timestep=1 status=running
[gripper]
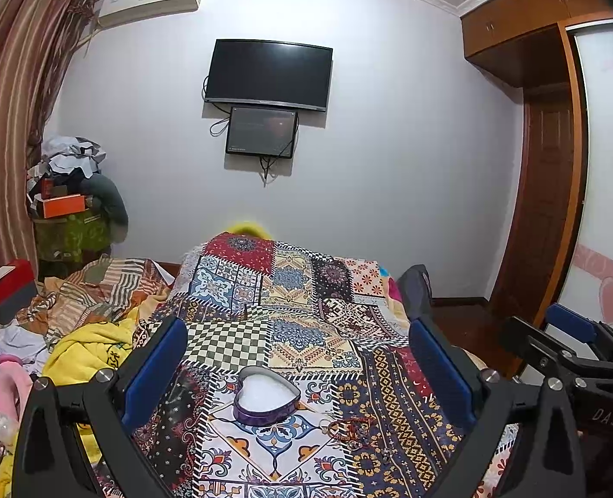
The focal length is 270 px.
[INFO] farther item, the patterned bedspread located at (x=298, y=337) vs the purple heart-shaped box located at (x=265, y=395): The patterned bedspread.
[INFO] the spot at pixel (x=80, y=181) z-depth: 1089 millimetres.
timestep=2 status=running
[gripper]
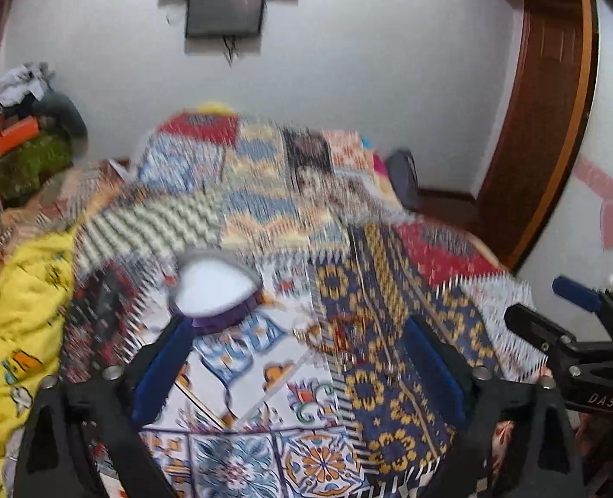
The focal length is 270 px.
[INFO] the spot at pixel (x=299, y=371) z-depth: 230 millimetres.
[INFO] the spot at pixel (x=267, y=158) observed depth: 698 millimetres.
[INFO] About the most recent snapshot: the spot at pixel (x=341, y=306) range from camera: 307 millimetres.
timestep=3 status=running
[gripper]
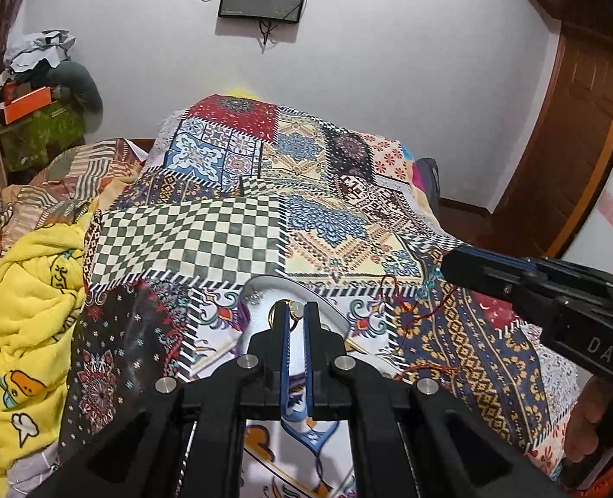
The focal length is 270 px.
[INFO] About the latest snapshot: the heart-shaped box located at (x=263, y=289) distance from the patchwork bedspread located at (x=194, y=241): 95 millimetres.
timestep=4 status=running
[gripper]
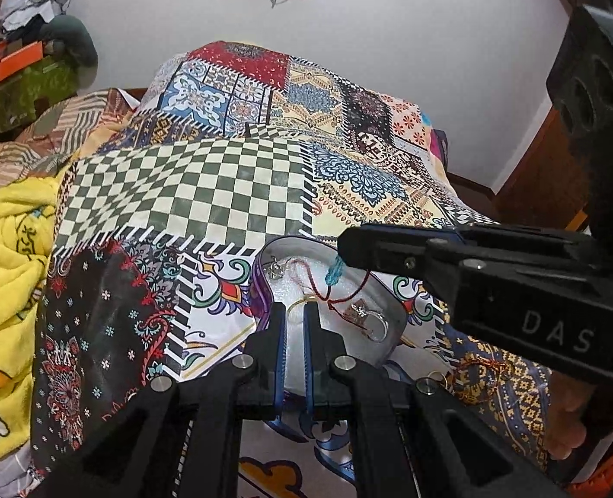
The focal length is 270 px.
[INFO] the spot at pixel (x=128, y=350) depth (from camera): 125 millimetres.
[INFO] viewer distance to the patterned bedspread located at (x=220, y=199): 194 millimetres.
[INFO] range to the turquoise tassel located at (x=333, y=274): 168 millimetres.
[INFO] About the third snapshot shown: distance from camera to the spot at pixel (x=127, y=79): 998 millimetres.
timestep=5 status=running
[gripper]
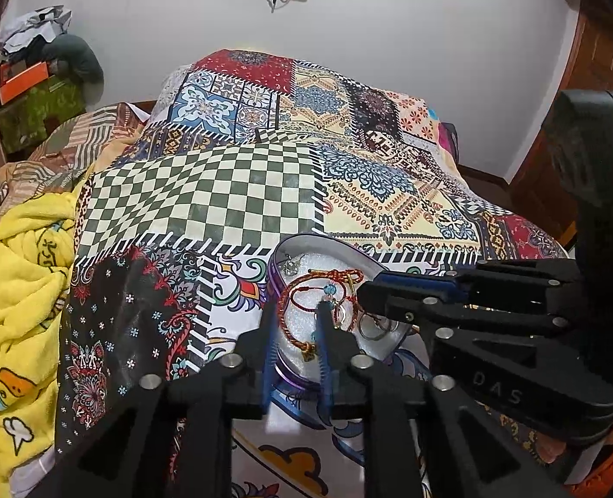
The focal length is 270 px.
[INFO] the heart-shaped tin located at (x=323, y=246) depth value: 182 millimetres.
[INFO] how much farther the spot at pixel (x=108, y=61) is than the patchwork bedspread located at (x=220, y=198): 653 millimetres.
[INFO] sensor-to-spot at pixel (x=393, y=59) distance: 1111 millimetres.
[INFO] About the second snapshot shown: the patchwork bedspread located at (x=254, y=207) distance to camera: 380 millimetres.
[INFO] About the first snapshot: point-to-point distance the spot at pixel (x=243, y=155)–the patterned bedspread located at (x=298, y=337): 1310 millimetres.
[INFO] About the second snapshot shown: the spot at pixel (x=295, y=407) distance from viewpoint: 199 millimetres.
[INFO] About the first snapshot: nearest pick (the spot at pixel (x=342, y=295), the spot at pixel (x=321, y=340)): The spot at pixel (x=321, y=340).
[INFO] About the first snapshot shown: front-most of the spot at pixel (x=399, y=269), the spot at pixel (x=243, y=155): The spot at pixel (x=243, y=155).
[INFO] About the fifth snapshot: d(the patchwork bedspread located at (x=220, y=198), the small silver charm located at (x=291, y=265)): 85 millimetres.
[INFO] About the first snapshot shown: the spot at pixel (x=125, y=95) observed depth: 1262 millimetres.
